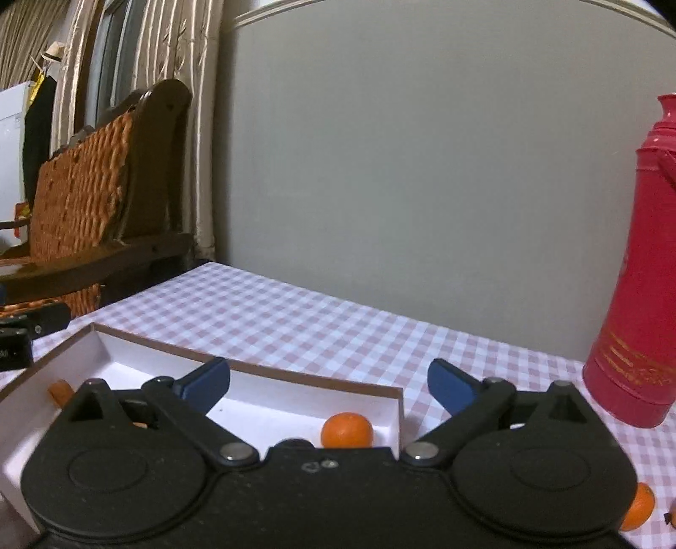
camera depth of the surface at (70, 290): 15.2 in
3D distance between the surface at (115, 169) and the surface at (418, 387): 26.3 in
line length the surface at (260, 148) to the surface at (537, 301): 21.4 in
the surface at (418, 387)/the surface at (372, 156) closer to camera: The surface at (418, 387)
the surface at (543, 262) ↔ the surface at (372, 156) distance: 11.7 in
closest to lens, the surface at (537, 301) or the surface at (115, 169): The surface at (537, 301)
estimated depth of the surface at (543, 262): 14.2 in
